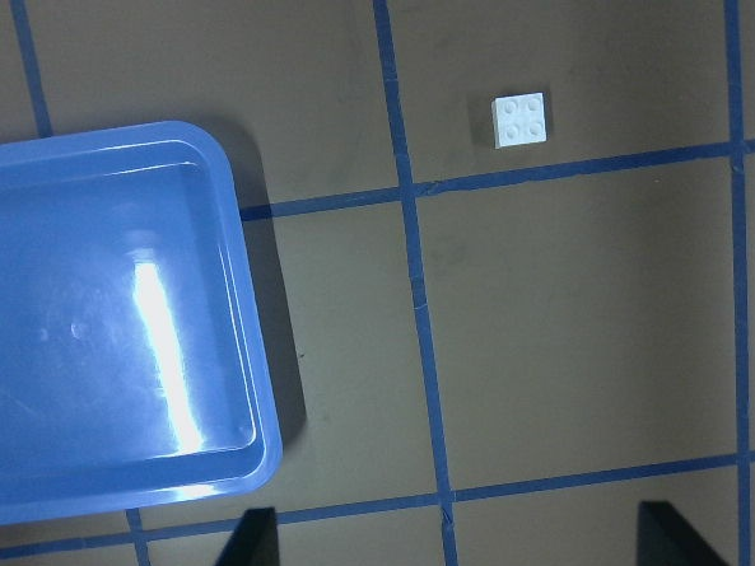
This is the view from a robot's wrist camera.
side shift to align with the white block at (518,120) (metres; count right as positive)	0.060
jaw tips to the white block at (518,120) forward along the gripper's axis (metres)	0.253
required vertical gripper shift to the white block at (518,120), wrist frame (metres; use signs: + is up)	0.154
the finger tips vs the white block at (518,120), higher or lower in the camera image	lower
